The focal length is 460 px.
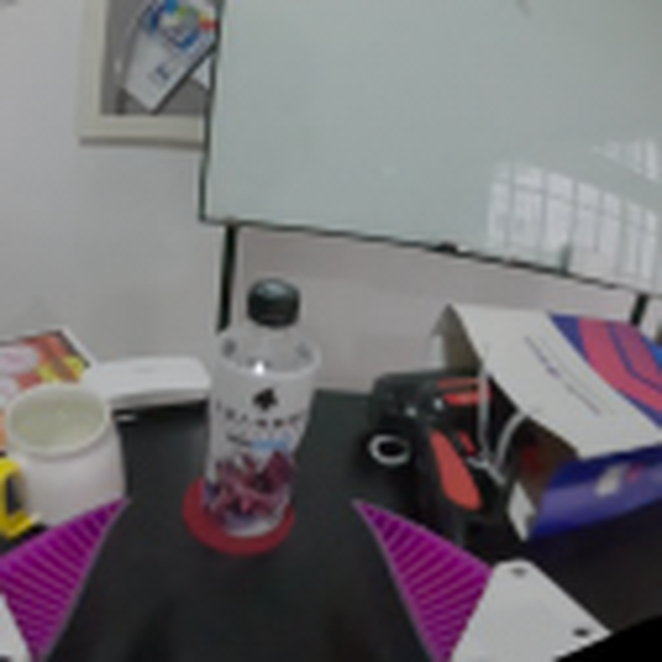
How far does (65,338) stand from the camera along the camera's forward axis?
1.660 ft

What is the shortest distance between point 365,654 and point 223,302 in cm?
75.6

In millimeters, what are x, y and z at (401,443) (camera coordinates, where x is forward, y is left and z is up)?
(460, -76, -114)

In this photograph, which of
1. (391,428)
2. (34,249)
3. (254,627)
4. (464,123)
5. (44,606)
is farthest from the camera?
(34,249)

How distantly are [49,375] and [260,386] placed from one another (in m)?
0.321

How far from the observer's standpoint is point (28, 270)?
43.19 inches

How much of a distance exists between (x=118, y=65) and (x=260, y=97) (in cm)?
54.6

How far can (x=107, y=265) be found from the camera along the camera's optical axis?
1136 mm

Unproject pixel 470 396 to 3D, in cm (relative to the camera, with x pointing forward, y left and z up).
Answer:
(44.9, -14.3, -6.5)

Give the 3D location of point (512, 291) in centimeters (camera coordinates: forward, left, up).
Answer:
(134.1, -56.6, 12.0)

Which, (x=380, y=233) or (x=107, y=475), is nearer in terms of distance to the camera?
(x=107, y=475)

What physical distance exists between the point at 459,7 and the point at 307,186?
44.8 cm

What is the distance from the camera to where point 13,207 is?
1009mm

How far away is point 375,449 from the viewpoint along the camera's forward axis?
1.453 ft

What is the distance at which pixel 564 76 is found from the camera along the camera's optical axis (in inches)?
27.77

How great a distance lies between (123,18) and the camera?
83.9 cm

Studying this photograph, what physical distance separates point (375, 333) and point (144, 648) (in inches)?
45.79

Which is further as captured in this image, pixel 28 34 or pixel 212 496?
pixel 28 34

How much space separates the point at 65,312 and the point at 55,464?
1106 mm

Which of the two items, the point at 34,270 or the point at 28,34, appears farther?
the point at 34,270

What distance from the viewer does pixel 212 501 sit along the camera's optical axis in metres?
0.310

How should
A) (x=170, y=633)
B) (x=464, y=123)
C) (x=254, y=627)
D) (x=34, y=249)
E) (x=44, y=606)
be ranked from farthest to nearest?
(x=34, y=249), (x=464, y=123), (x=254, y=627), (x=170, y=633), (x=44, y=606)

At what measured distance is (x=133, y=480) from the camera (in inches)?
13.68
